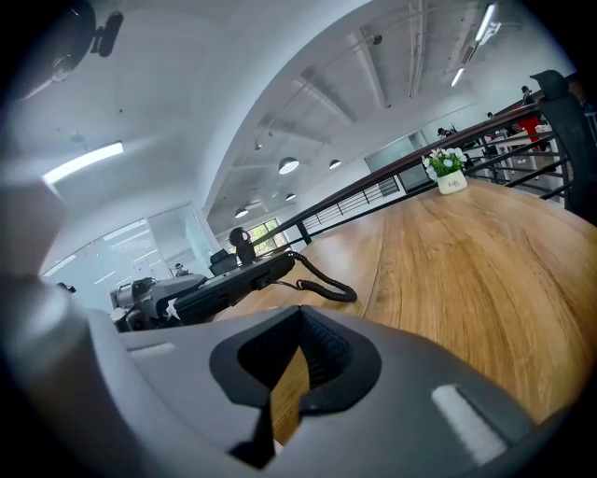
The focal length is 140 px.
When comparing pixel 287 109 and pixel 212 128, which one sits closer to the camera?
pixel 212 128

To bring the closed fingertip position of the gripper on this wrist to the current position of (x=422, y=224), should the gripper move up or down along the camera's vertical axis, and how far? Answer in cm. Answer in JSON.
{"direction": "up", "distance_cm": 9.1}

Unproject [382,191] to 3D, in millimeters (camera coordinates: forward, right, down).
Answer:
(5486, 3504, -1929)

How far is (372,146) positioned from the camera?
5.114 m

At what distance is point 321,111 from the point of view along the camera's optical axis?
11.538 ft

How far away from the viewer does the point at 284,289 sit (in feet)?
1.560

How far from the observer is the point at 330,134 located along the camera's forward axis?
498.8cm

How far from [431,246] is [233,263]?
8.879 ft

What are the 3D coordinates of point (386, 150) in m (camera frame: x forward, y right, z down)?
(5.121, 3.727, -3.767)

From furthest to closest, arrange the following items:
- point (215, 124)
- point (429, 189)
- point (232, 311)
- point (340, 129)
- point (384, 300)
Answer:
point (340, 129), point (215, 124), point (429, 189), point (232, 311), point (384, 300)

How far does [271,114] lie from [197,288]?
13.235ft

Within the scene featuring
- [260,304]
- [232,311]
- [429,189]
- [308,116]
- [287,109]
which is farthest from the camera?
[308,116]

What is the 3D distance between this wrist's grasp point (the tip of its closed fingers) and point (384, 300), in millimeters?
203

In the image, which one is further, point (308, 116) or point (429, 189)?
point (308, 116)

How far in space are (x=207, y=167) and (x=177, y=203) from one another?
1038 millimetres

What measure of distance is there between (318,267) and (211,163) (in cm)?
244.5

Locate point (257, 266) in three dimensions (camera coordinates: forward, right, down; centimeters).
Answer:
(21.6, -6.9, 4.8)

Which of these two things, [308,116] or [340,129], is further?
[340,129]

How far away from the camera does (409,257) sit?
0.284 metres

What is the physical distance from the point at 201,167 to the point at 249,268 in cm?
303.0

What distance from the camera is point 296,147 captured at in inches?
190.99

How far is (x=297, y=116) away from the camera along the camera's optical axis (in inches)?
132.02

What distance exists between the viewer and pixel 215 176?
1.966 metres

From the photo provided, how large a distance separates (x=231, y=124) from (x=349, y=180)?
18.849 feet

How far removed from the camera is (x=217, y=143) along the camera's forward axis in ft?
5.428

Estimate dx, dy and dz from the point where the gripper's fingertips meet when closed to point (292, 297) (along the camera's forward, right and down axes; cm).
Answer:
(29.9, -2.1, 13.0)

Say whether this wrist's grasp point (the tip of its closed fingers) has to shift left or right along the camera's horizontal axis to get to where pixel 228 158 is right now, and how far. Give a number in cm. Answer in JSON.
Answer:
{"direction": "left", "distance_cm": 103.1}
